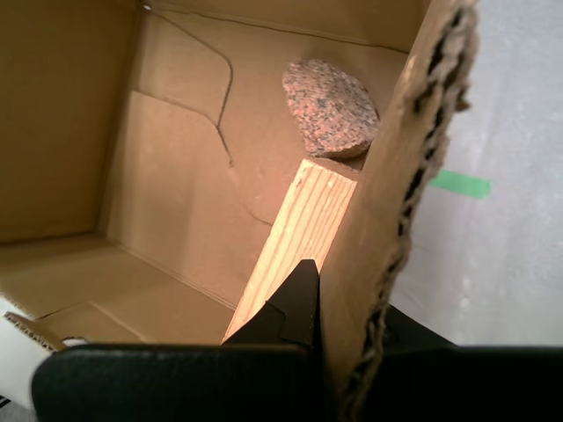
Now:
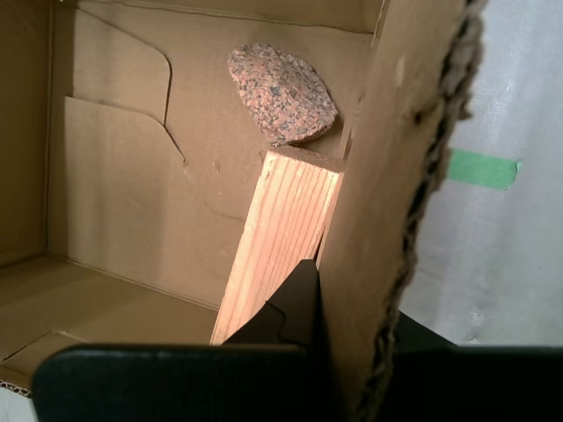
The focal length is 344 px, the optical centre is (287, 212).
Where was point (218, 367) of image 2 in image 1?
on the gripper
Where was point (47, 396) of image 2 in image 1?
on the gripper
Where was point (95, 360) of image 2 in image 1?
on the gripper
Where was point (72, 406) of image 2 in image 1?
on the gripper
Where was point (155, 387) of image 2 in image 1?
on the gripper
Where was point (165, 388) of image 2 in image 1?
on the gripper
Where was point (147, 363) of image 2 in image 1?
on the gripper
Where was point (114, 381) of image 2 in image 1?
on the gripper
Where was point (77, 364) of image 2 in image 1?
on the gripper
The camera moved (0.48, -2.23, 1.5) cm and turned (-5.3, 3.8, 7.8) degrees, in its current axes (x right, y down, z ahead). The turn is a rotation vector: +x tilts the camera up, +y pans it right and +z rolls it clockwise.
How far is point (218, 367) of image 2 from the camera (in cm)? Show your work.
In image 1: it moves with the camera, so can't triangulate
Depth ~ 3.5 cm
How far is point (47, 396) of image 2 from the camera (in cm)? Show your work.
In image 1: it moves with the camera, so can't triangulate
Depth ~ 3.6 cm
